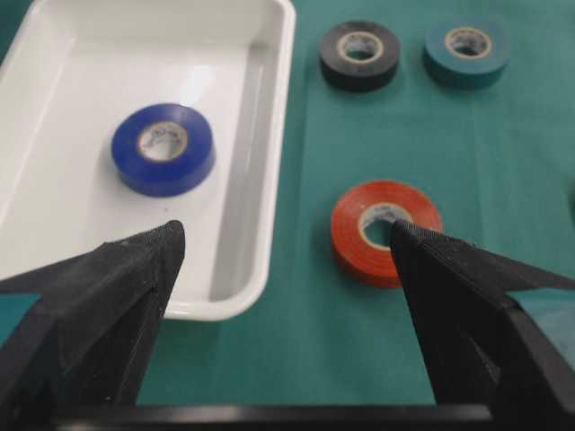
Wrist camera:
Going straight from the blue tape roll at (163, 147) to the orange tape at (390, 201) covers 17.7 centimeters.
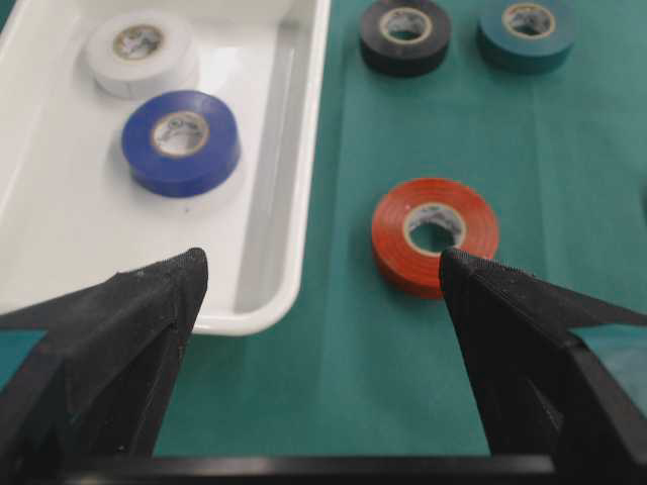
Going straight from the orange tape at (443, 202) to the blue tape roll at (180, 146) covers 17.8 centimeters.
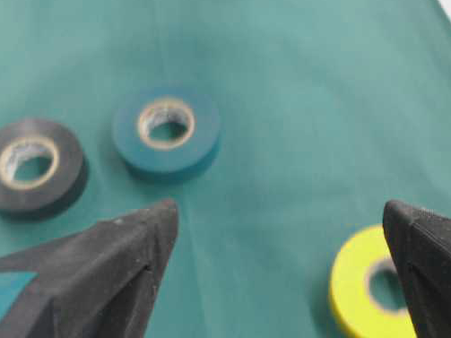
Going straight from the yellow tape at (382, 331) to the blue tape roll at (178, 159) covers 16.8 centimeters.
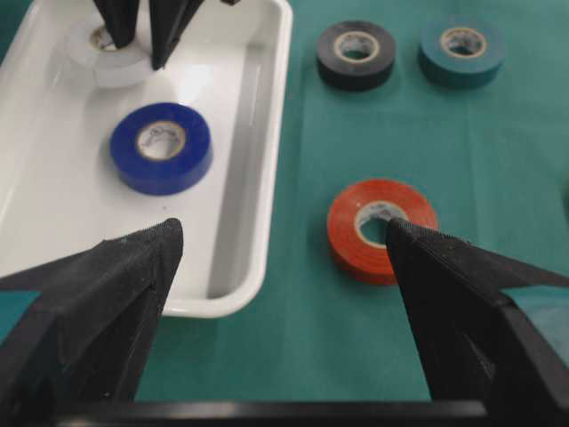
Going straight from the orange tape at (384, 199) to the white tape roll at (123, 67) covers 21.4 centimeters.
